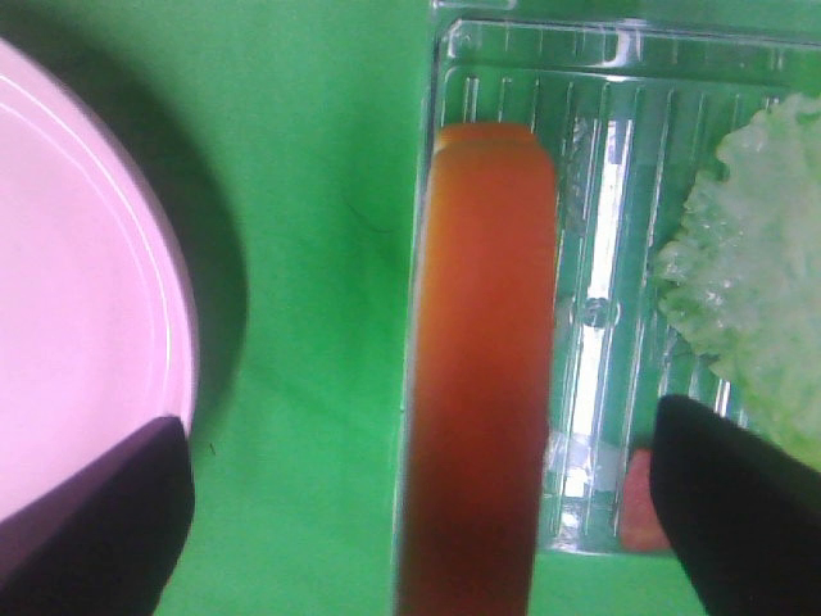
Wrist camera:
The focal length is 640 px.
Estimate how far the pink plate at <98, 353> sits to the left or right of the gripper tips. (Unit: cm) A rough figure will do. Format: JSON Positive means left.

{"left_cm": 10}

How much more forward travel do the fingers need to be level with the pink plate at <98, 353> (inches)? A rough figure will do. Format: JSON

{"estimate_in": 4}

